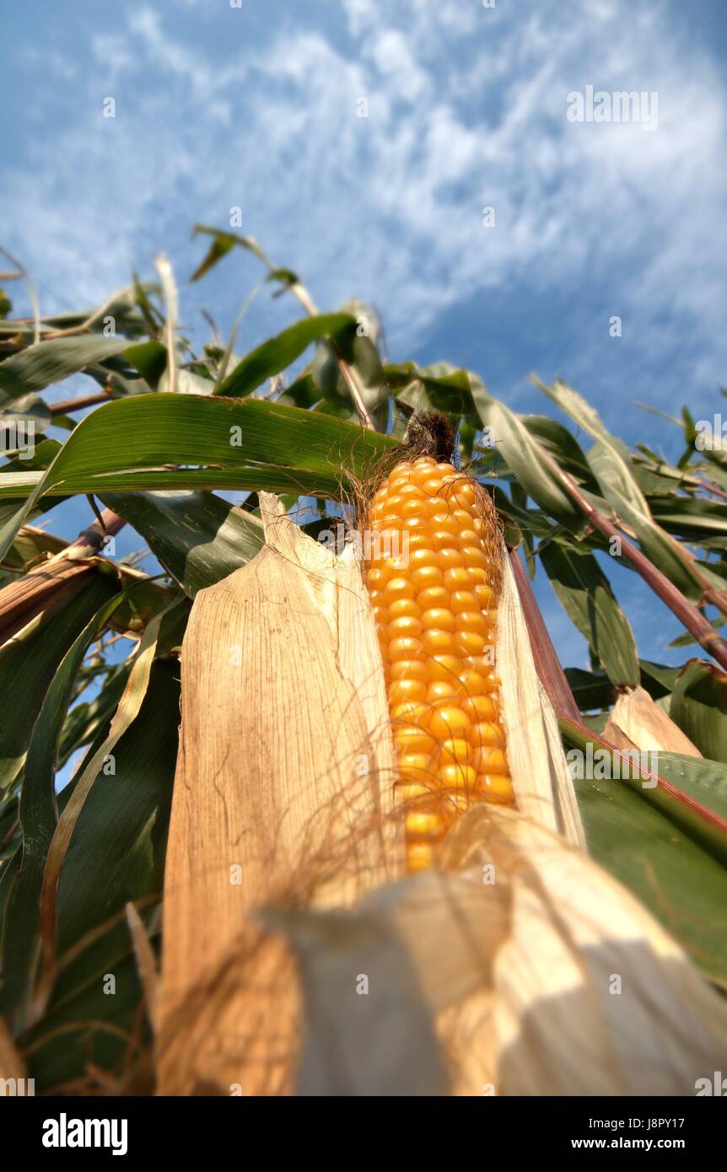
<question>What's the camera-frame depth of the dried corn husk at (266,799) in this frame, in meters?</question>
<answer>The camera is 0.227 m from the dried corn husk at (266,799).</answer>
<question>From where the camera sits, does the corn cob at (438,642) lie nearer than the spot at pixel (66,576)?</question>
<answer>Yes.</answer>
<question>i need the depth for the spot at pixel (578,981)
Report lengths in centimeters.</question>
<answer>17.5 cm from the camera.</answer>
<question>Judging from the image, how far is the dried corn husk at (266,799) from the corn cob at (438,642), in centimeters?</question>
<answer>~8.4 cm</answer>
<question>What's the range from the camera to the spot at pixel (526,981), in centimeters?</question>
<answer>Its depth is about 17.7 cm.</answer>
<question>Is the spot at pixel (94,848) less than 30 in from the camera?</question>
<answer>Yes.</answer>
